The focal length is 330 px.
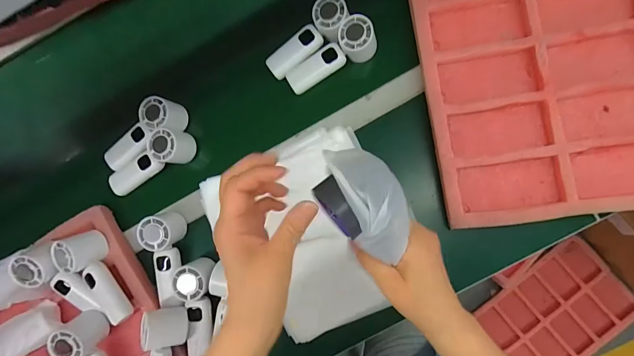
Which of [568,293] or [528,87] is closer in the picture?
[528,87]

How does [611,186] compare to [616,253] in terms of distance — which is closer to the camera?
[611,186]

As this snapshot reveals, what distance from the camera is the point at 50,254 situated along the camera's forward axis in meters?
0.52

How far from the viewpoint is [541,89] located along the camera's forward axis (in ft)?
1.58

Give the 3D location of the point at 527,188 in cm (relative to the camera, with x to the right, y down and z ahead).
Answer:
(30.8, 1.5, 48.0)

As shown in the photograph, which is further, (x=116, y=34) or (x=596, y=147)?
(x=116, y=34)

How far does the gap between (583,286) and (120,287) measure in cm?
136.1

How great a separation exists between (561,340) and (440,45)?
45.93 inches

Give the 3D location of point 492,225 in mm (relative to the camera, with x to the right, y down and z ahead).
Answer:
(249, 68, 465)

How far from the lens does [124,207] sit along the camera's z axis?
580mm

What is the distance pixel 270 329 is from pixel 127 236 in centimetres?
42.5

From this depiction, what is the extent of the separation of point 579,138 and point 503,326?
935 millimetres

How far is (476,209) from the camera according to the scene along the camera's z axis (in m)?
0.49

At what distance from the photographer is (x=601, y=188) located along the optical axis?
485 mm

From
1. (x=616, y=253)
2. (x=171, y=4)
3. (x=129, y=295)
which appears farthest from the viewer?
(x=616, y=253)

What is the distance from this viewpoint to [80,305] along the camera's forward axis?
1.737 ft

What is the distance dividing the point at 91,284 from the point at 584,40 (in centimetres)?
82.3

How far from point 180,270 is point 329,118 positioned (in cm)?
33.3

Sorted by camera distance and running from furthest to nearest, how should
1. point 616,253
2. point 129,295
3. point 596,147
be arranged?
point 616,253 → point 129,295 → point 596,147

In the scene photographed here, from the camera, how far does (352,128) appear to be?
539 millimetres

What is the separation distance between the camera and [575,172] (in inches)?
18.64

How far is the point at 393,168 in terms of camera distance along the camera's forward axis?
0.60 m

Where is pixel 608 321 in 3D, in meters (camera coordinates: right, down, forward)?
(0.987, 0.485, 1.096)
